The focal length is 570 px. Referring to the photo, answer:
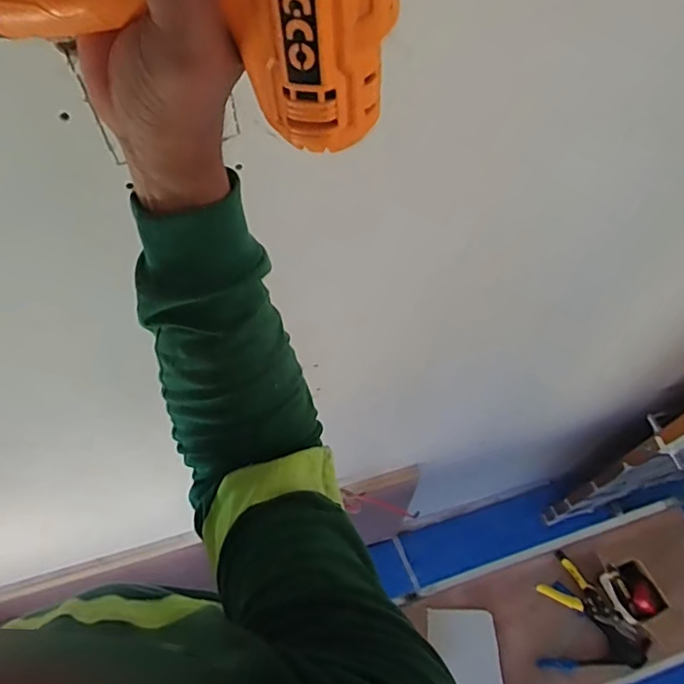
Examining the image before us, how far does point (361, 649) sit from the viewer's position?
0.275m

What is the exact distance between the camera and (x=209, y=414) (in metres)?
0.384

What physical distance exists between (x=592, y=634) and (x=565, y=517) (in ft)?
2.773

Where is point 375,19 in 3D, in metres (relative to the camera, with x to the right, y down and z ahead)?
(0.012, -0.118, 0.207)

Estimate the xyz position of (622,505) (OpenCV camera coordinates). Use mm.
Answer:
(1018, 596, 2054)

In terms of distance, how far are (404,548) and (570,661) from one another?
0.959 meters

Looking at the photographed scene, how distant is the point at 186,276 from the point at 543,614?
132.0 cm

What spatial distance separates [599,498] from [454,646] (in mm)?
922

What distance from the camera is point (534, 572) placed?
4.607 ft

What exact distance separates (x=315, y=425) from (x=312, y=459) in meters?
0.040

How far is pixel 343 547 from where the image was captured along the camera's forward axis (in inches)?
13.52

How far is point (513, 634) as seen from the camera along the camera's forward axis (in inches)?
52.84

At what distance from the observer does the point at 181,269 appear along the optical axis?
1.030 feet

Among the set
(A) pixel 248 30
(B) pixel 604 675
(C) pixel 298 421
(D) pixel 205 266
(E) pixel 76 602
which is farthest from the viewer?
(B) pixel 604 675

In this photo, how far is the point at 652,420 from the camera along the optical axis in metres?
1.572

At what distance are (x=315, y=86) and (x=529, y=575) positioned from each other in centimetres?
143.0

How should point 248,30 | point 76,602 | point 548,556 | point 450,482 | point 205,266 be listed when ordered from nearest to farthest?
1. point 248,30
2. point 205,266
3. point 76,602
4. point 548,556
5. point 450,482

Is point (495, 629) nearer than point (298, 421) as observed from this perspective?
No

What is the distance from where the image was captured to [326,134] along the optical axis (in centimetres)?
23.5

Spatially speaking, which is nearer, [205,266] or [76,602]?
[205,266]

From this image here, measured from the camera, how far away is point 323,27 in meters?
0.204

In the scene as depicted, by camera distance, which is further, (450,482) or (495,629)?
(450,482)

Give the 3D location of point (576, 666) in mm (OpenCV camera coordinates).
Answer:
(531, 734, 1279)
